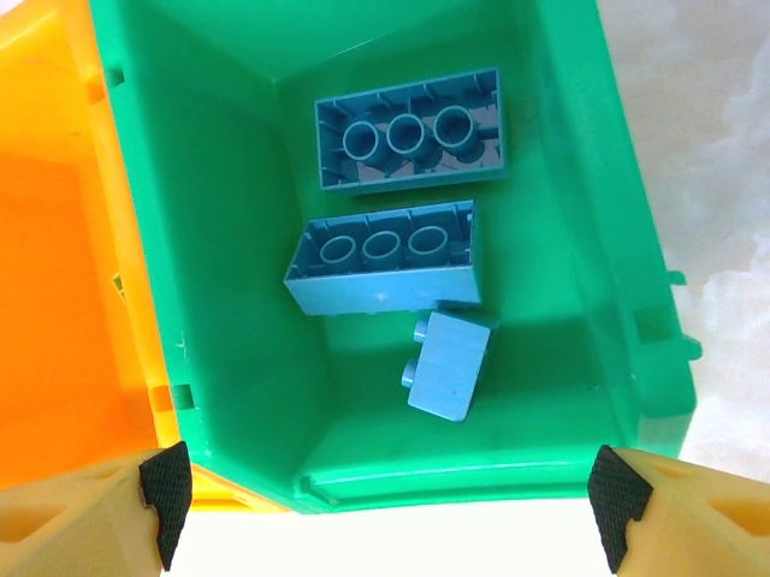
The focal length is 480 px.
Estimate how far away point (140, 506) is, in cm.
7.8
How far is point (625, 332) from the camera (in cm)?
9.1
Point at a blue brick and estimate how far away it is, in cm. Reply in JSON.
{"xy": [439, 381], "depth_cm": 14.8}
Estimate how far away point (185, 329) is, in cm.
12.4
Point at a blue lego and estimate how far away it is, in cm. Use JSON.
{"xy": [428, 132], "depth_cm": 16.0}
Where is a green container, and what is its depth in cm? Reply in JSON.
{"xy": [292, 409], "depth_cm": 16.1}
